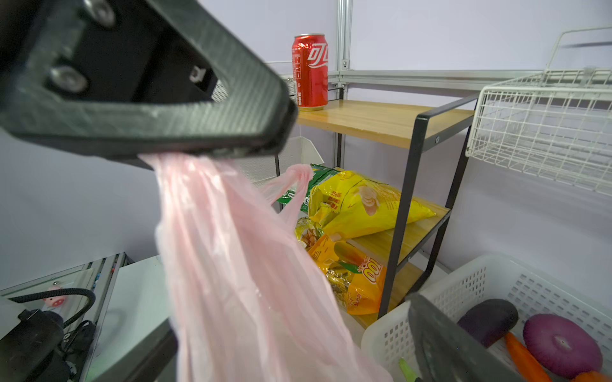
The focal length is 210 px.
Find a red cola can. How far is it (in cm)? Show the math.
Location: (309, 70)
Edges: (293, 73), (328, 72)
Size in pixels = sqrt((328 - 293)^2 + (73 - 72)^2) = 35 px
True size ≈ 6.2 cm
Distance from the camera = focal length * true size / size in pixels = 210 * 6.2 / 35 = 37.2 cm
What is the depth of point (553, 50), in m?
0.30
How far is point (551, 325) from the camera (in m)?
0.32
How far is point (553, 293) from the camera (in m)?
0.34
